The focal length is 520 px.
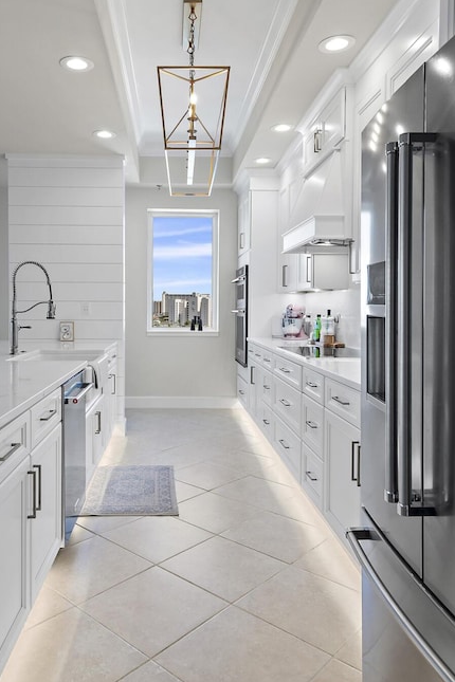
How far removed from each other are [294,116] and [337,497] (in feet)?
9.15

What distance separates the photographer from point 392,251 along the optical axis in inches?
46.7

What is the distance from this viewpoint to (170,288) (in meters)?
6.37

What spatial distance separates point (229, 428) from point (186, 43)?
336 centimetres

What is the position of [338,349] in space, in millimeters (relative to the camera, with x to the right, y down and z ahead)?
(776, 57, 3755)

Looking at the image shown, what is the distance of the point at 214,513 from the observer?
9.99 ft

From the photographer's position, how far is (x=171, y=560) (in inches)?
96.4

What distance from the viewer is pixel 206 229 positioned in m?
6.41

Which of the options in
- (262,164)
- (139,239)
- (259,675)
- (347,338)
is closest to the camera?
(259,675)

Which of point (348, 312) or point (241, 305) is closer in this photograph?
point (348, 312)

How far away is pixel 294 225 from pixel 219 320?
241cm

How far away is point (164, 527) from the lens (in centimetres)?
282

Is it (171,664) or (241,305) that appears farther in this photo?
(241,305)

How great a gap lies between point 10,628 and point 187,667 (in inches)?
23.3

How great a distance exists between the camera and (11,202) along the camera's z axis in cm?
462

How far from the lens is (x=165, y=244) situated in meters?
6.32

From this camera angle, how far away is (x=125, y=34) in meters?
3.31

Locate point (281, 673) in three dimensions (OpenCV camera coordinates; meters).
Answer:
(0.17, 1.07, 1.72)

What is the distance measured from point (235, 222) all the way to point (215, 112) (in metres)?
1.60

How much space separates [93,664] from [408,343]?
4.82 ft

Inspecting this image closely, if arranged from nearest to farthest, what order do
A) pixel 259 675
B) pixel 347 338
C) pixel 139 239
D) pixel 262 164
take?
pixel 259 675
pixel 347 338
pixel 262 164
pixel 139 239

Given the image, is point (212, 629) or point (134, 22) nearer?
point (212, 629)

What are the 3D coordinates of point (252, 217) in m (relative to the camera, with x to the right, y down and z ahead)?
(0.24, -1.26, 5.29)
